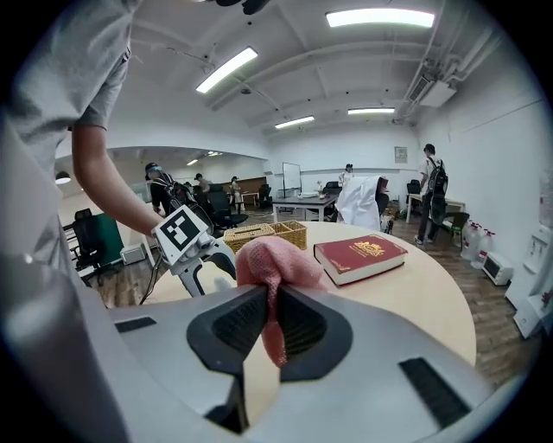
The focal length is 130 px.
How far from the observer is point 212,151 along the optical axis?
3344 mm

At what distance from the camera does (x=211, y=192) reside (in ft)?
7.928

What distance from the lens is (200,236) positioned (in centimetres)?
21.3

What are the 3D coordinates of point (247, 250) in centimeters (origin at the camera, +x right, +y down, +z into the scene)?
(-2.6, 2.8, 11.5)

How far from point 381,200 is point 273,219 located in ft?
11.016

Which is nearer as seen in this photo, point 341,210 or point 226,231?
point 226,231

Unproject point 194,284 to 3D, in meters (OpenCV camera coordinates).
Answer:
(-0.149, 0.117, 0.202)

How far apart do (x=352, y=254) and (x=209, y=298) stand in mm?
397

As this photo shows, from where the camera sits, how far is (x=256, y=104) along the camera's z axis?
3.062 meters

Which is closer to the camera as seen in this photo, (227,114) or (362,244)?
(362,244)

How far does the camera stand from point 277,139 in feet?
16.376

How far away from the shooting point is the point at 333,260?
0.340 m

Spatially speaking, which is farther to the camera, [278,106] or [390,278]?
[278,106]

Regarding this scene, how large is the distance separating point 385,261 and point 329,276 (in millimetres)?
169

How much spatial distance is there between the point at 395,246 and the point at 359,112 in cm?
396.9

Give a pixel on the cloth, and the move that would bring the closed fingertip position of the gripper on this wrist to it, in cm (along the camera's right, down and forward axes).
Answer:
(271, 265), offset (0.3, -1.6, -0.2)

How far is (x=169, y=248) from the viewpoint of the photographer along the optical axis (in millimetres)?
168

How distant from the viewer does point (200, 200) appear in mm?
2528
